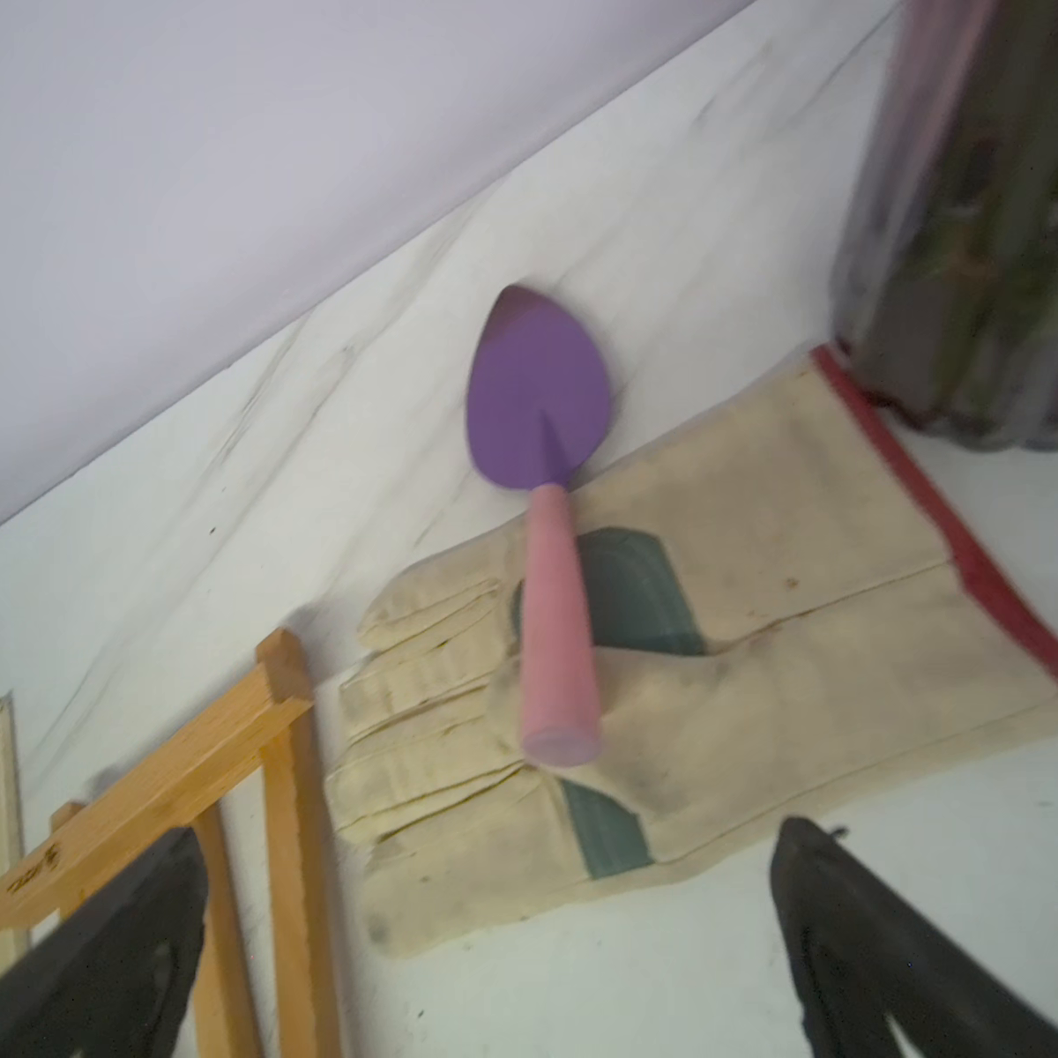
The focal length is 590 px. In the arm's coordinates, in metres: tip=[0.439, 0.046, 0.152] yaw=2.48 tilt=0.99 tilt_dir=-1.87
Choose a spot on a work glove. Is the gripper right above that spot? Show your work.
Work glove: at (742, 686)
Going straight down, the gripper lands at: (665, 835)
Error right in the image ≈ 0.032 m
Error up in the image ≈ 0.042 m
Image right, in the arm's axes = (cos(yaw), sin(yaw)) = (cos(2.48), sin(2.48)) = (-0.789, 0.614)
Image up, in the arm's axes = (-sin(yaw), cos(yaw)) = (-0.614, -0.789)
Move = error right × image right + error up × image up = 0.032 × (-0.789, 0.614) + 0.042 × (-0.614, -0.789) = (-0.051, -0.013) m
New position = tip + move = (0.439, 0.046) + (-0.051, -0.013) = (0.388, 0.033) m
Length of the move = √((-0.051)² + (-0.013)²) = 0.053 m
Lined up (within 0.02 m)? 0.053 ≥ 0.02, so no
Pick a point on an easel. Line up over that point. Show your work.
Easel: at (156, 796)
Going straight down, the gripper lands at: (665, 835)
Error right in the image ≈ -0.228 m
Error up in the image ≈ 0.011 m
Image right, in the arm's axes = (cos(yaw), sin(yaw)) = (cos(2.48), sin(2.48)) = (-0.789, 0.614)
Image up, in the arm's axes = (-sin(yaw), cos(yaw)) = (-0.614, -0.789)
Move = error right × image right + error up × image up = -0.228 × (-0.789, 0.614) + 0.011 × (-0.614, -0.789) = (0.173, -0.149) m
New position = tip + move = (0.439, 0.046) + (0.173, -0.149) = (0.612, -0.103) m
Length of the move = √(0.173² + (-0.149)²) = 0.228 m
Lined up before moving (within 0.02 m)? 0.228 ≥ 0.02, so no
